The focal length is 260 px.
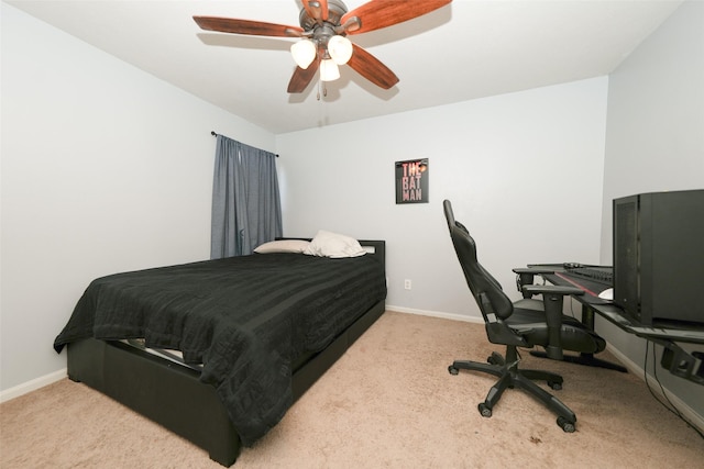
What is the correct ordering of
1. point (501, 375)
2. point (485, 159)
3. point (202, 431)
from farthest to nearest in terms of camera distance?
point (485, 159), point (501, 375), point (202, 431)

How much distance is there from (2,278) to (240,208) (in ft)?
6.10

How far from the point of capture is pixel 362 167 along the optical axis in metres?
3.33

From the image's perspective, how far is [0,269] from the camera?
159 centimetres

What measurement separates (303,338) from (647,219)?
5.32 ft

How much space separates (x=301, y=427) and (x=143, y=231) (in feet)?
7.00

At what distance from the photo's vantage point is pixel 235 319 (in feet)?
3.91

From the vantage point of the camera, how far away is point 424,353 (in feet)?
7.05

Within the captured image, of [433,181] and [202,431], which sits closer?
[202,431]

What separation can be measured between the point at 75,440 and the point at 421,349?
218 cm

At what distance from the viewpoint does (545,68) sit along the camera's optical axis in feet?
7.36

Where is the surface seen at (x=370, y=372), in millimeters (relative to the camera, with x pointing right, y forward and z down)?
(131, 1864, 1003)

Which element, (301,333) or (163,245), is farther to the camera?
(163,245)

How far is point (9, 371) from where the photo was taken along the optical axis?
1.61 m

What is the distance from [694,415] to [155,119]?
14.1 feet

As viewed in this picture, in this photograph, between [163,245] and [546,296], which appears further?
[163,245]

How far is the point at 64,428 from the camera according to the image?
136 cm

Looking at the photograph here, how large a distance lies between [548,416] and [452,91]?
2751 mm

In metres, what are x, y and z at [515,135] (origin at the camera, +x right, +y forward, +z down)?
(1.68, 2.65, -1.02)

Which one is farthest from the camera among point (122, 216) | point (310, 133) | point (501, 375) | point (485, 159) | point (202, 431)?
point (310, 133)

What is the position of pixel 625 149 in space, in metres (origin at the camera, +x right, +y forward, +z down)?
(2.19, 2.07, -0.68)

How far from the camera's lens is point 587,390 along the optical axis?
65.0 inches

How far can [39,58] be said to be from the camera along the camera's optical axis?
171 centimetres
